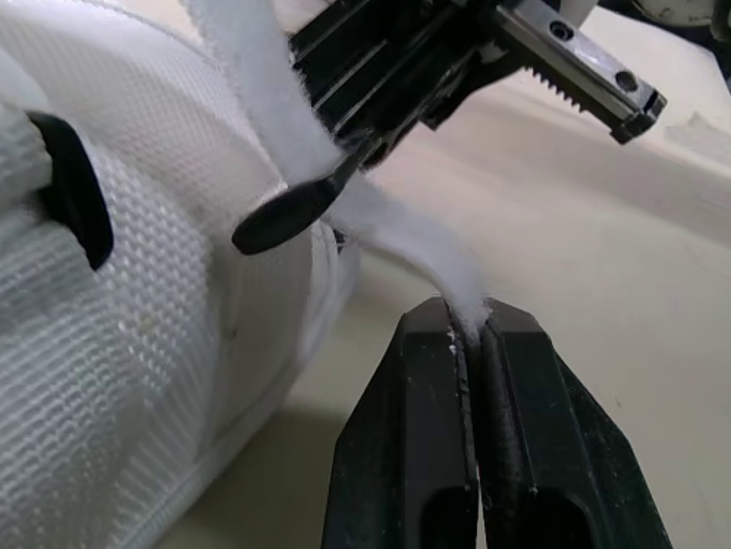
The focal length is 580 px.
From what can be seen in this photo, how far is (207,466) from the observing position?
95 mm

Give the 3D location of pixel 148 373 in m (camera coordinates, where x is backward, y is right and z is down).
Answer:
(-0.078, -0.028, 0.013)

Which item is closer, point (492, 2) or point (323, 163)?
point (323, 163)

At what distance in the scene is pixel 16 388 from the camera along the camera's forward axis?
6.4cm

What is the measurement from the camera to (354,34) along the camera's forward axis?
0.413 feet

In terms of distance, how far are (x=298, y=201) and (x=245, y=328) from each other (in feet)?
0.079

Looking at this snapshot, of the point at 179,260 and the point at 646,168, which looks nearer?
the point at 179,260

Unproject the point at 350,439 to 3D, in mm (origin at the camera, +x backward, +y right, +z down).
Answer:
(-67, -2, 19)

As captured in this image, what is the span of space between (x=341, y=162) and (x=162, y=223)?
27 millimetres

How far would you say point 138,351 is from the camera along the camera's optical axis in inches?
2.98

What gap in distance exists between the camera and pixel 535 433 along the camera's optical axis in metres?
0.061

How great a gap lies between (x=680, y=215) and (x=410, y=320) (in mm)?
221

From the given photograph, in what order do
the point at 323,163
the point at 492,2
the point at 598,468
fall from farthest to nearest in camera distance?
1. the point at 492,2
2. the point at 323,163
3. the point at 598,468

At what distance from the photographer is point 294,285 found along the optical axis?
4.02 inches

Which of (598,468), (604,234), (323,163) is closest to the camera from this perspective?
(598,468)

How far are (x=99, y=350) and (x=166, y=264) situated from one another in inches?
0.54

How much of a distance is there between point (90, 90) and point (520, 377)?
73 millimetres

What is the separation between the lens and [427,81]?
13.0cm

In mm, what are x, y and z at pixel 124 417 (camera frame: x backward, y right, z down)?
(-76, -31, 18)

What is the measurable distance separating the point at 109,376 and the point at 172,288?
1.4 centimetres

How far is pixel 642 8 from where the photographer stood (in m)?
0.207

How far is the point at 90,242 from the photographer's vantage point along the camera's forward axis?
2.69 inches

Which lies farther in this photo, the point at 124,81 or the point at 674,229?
the point at 674,229
